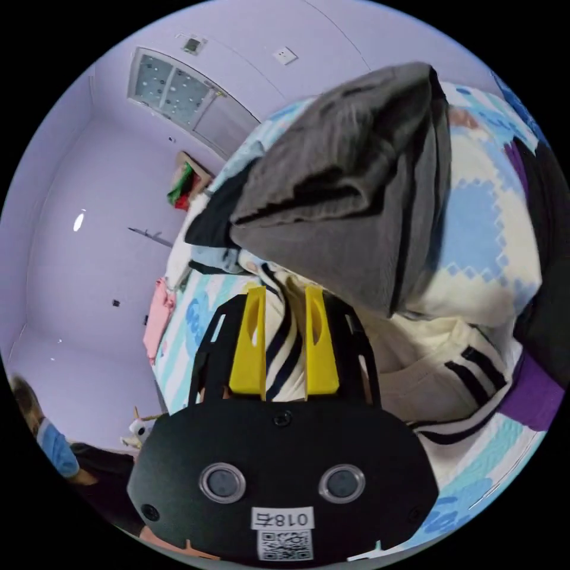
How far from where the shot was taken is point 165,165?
1.628m

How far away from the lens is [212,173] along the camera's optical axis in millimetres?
1860

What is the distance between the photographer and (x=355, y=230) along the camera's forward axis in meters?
0.103

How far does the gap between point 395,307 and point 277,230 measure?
0.131 meters

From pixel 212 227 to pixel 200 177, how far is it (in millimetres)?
2159

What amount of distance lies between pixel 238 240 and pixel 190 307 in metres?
0.389

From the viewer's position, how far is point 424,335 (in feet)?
0.421

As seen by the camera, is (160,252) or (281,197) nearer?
(281,197)

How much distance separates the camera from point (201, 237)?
1.330 feet

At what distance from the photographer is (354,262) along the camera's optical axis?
10.6cm

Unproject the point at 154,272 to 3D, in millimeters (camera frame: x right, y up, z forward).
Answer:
(-1947, 269, 2098)

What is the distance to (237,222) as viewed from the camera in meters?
0.241

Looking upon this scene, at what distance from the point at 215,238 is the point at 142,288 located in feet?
8.660

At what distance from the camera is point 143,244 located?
186.7 centimetres

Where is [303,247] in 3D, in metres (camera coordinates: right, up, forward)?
(0.017, 0.037, 0.142)

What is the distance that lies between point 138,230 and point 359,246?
9.160 feet

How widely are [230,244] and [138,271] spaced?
262.1 cm

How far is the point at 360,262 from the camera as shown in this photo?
10.2 centimetres

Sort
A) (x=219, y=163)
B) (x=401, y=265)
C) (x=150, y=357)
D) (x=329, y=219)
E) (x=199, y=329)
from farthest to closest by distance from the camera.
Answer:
(x=219, y=163) > (x=150, y=357) > (x=199, y=329) > (x=329, y=219) > (x=401, y=265)

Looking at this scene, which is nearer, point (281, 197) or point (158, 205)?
point (281, 197)

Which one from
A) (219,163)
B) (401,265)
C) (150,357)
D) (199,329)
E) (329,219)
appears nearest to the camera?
(401,265)

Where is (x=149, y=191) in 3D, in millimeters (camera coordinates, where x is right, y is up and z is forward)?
(-1872, 1379, 1650)

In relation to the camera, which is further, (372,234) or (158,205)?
(158,205)
